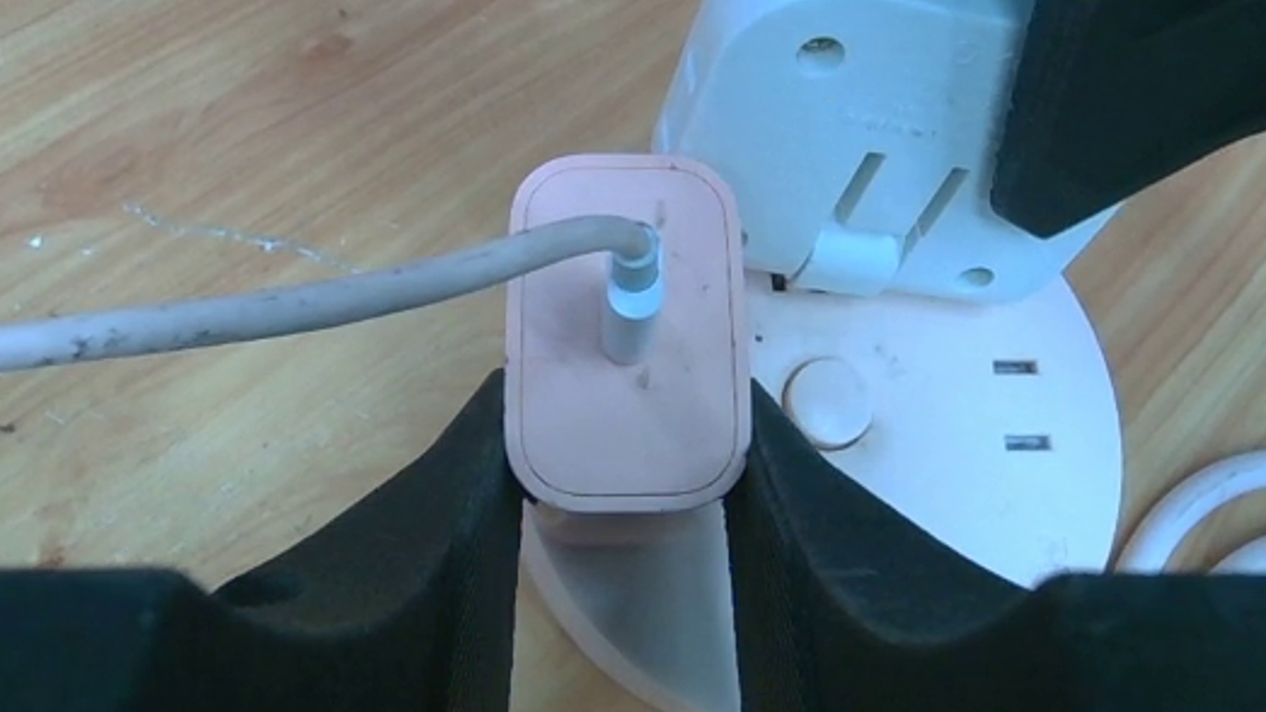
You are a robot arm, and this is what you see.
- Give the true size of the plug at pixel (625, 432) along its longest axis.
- ~1.6 inches
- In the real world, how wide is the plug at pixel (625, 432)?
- ~1.1 inches
